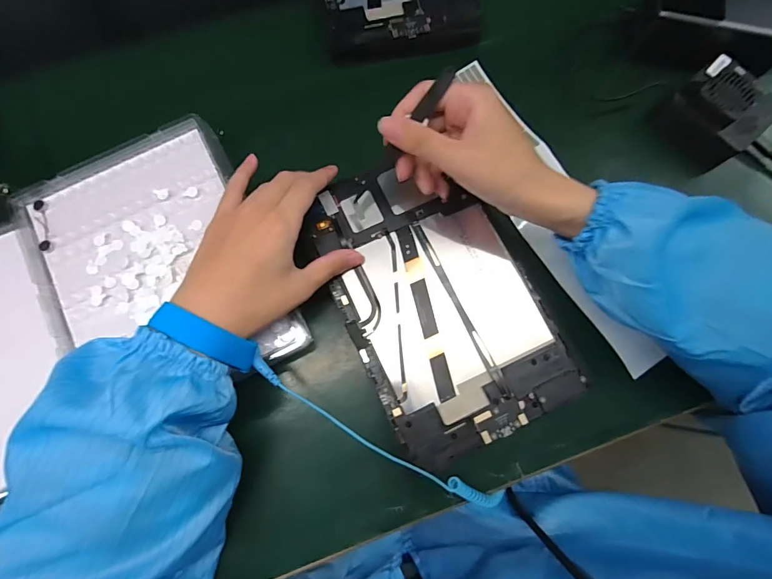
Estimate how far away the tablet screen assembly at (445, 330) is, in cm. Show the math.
Edge pixels: (363, 174), (507, 436)
Actual size ≈ 23.9 cm
Size in pixels = √((507 - 363)² + (436 - 174)²) = 299 px
Focal length ≈ 390 px
Distance from the camera = focal length · actual size / size in pixels = 390 · 23.9 / 299 = 31.2 cm
